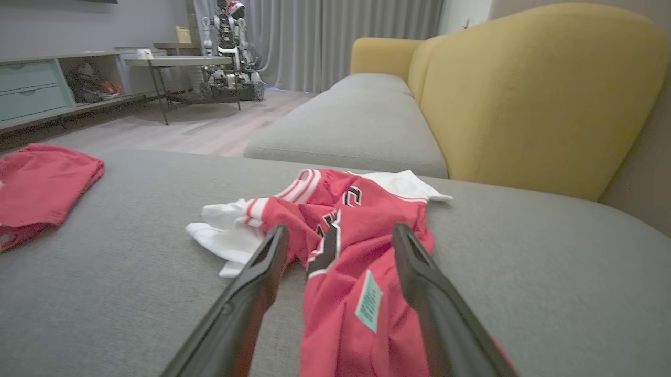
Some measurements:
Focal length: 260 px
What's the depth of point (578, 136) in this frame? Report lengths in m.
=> 0.492 m
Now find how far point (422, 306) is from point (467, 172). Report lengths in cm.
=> 62.0 cm
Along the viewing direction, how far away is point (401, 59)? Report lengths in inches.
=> 99.0 in
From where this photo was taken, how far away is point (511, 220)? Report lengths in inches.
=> 13.6 in
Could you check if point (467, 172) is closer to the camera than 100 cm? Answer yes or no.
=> yes
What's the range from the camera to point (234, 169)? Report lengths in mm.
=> 444 mm
